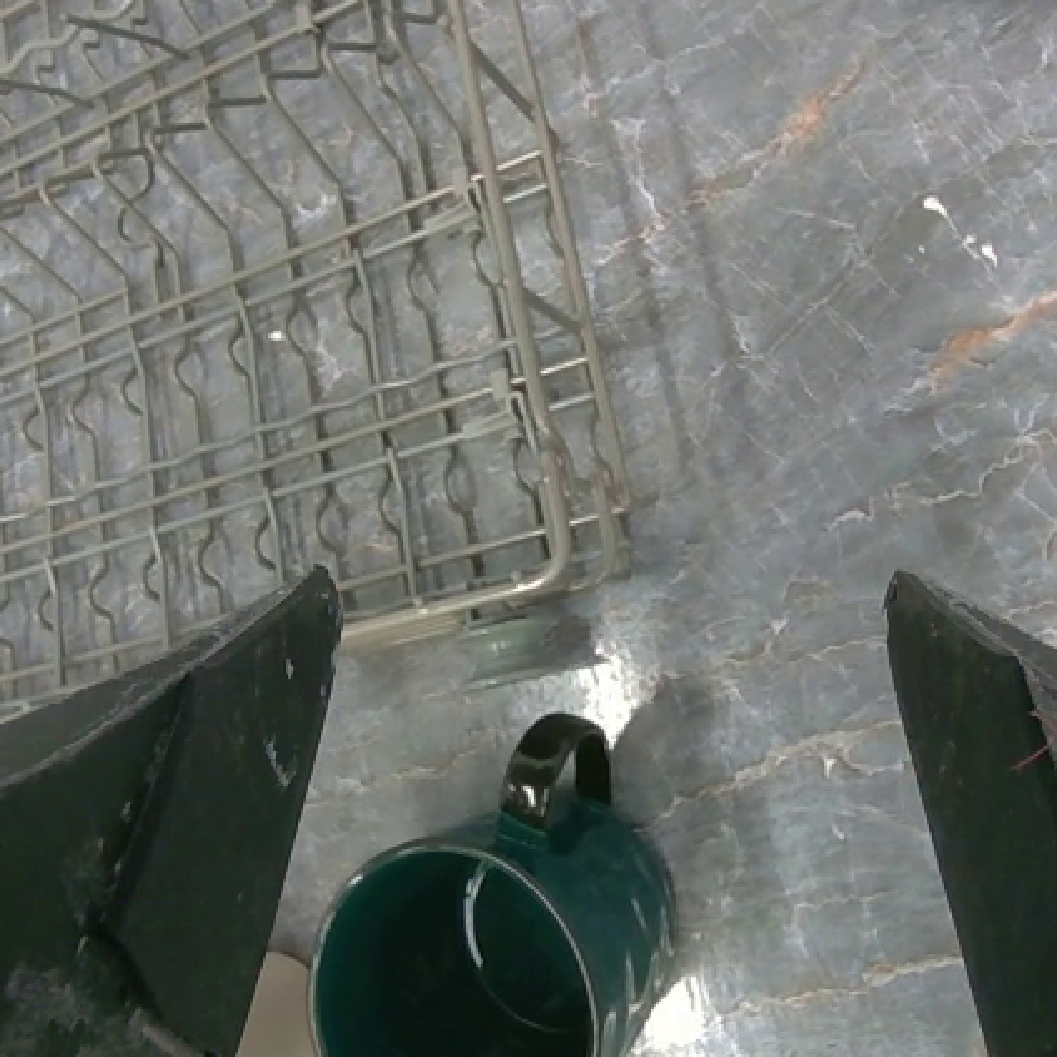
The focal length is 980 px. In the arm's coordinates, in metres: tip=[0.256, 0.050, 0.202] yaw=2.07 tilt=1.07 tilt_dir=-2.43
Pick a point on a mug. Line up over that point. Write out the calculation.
Mug: at (507, 935)
Spot straight below the gripper: (819, 610)
Error right in the image ≈ -0.104 m
Error up in the image ≈ -0.107 m
Image right, in the arm's axes = (cos(yaw), sin(yaw)) = (cos(2.07), sin(2.07)) = (-0.479, 0.878)
Image up, in the arm's axes = (-sin(yaw), cos(yaw)) = (-0.878, -0.479)
Move = error right × image right + error up × image up = -0.104 × (-0.479, 0.878) + (-0.107) × (-0.878, -0.479) = (0.144, -0.040) m
New position = tip + move = (0.256, 0.050) + (0.144, -0.040) = (0.400, 0.010) m
Distance to move = √(0.144² + (-0.040)²) = 0.149 m
Lined up already (within 0.02 m)? 0.149 ≥ 0.02, so no
